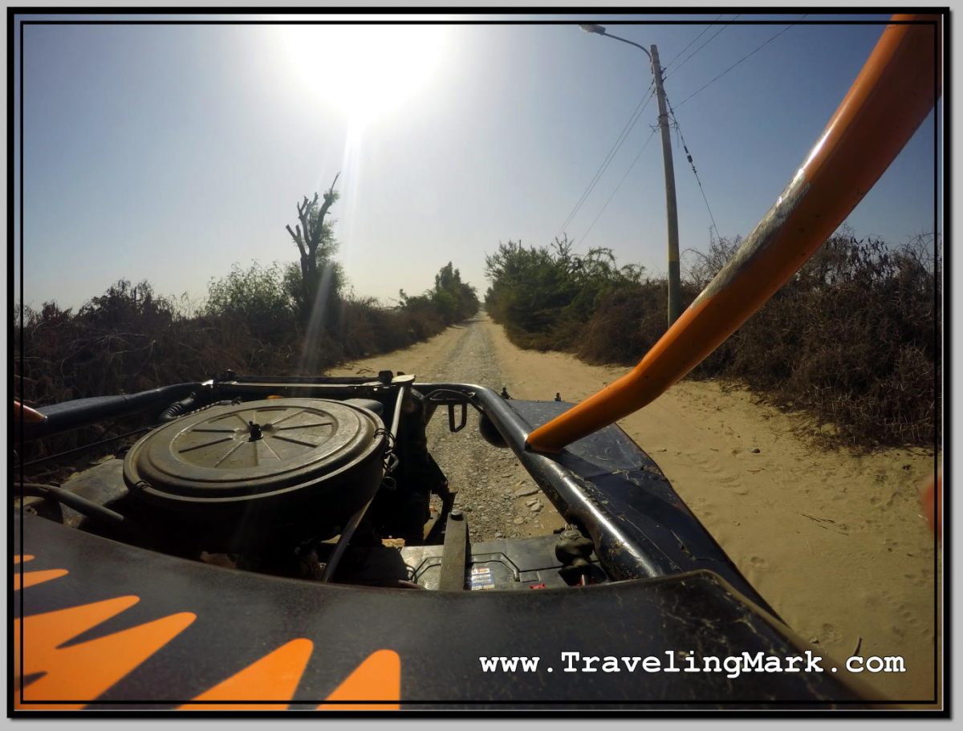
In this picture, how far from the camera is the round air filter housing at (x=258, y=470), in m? 0.832 meters
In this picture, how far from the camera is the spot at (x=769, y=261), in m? 0.659 meters
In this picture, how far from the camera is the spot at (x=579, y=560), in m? 0.829 meters
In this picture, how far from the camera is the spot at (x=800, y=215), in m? 0.632 meters
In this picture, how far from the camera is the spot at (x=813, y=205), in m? 0.623 meters
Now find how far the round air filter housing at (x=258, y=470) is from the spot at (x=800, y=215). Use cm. 82.1 centimeters
